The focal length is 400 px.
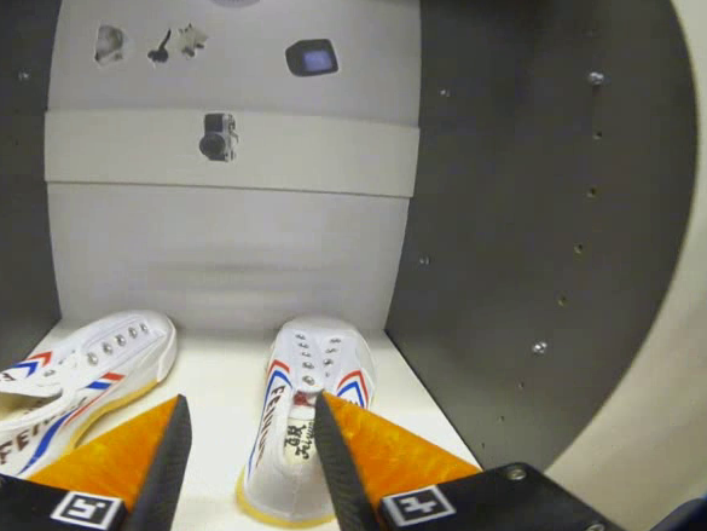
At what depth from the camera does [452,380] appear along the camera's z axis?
28.1cm

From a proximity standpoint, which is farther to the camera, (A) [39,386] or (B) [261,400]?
(B) [261,400]

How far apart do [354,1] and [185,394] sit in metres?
0.424

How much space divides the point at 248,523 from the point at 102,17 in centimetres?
46.4

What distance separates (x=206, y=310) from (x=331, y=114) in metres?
0.245

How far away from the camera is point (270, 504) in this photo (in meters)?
0.160

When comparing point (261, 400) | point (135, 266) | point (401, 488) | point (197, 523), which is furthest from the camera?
point (135, 266)

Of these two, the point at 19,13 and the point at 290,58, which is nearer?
the point at 19,13

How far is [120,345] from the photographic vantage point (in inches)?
8.69

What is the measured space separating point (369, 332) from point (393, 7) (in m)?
0.377

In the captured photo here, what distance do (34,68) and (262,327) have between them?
1.177 ft

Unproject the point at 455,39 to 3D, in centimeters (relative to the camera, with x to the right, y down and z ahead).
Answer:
(9.5, -20.0, 26.3)

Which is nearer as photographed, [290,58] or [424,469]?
[424,469]

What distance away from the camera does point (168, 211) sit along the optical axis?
321 millimetres

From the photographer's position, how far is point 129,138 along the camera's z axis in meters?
0.288

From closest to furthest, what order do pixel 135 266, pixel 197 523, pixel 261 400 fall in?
pixel 197 523 → pixel 261 400 → pixel 135 266

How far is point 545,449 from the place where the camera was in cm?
17.4

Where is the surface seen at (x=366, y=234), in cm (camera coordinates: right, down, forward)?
(1.3, -3.4, 37.7)

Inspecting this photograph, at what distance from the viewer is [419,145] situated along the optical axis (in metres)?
0.351

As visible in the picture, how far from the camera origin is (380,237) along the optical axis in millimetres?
381

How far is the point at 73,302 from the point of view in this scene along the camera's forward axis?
33.0cm

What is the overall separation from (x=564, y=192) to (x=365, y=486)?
6.89 inches

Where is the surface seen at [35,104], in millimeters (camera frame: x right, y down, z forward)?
(-263, -159, 230)
